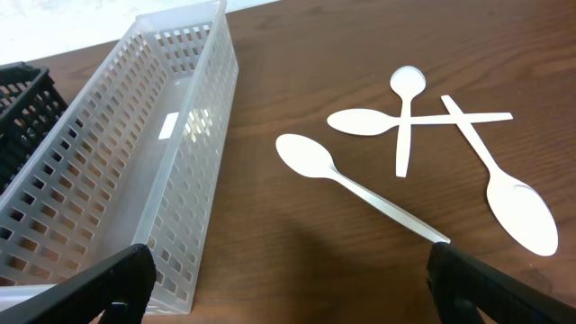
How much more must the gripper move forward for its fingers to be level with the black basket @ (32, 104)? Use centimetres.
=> 23 centimetres
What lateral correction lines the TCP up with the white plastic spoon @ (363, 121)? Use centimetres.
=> right by 8 centimetres
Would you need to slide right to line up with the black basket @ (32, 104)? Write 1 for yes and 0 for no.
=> 0
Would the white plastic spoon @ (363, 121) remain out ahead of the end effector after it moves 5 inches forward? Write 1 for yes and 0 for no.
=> 1
